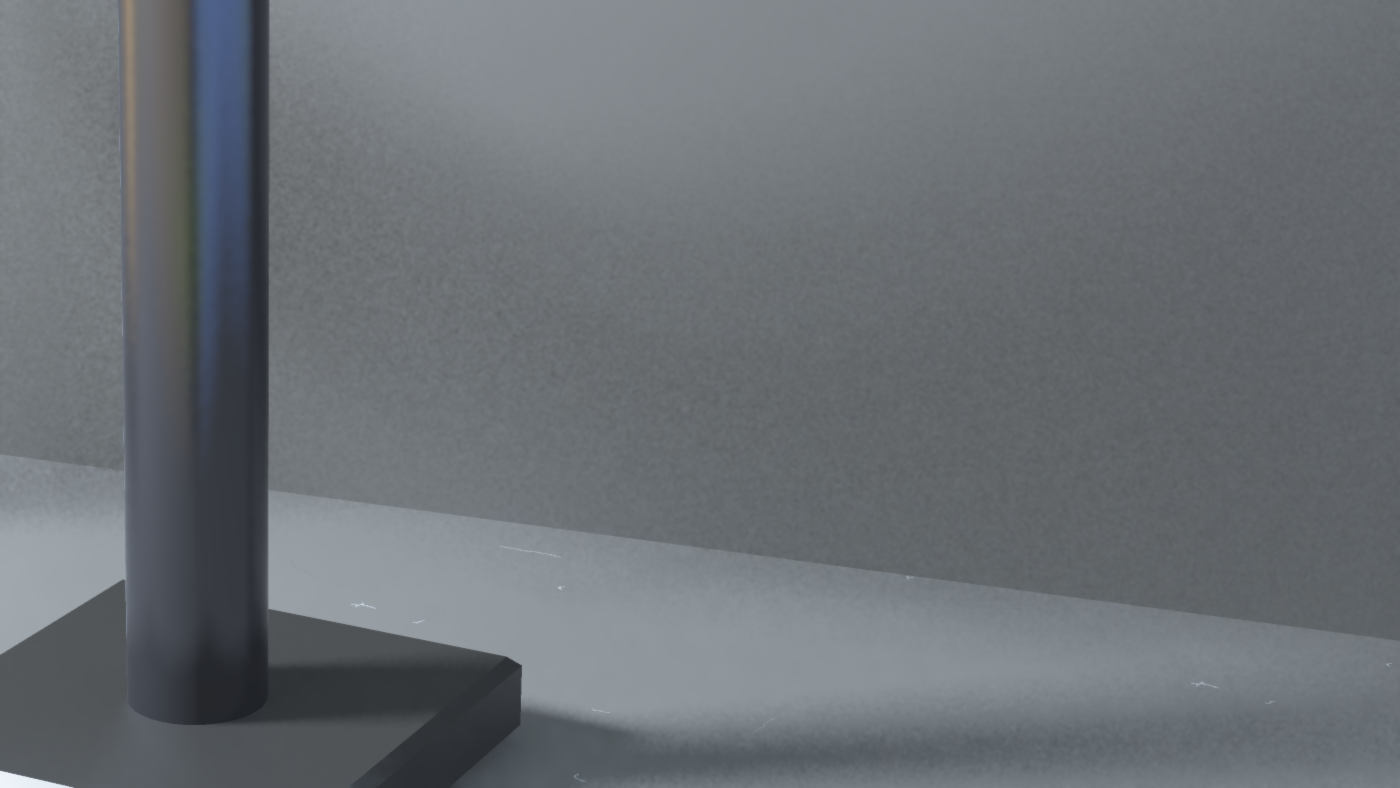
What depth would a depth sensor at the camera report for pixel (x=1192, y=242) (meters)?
Around 0.584 meters
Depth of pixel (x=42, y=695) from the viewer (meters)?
Around 0.508 meters
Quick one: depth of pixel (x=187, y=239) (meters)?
Around 0.475 meters
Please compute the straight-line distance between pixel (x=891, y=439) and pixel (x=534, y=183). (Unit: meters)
Around 0.086 meters
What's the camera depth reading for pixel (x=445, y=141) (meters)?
Around 0.615 meters
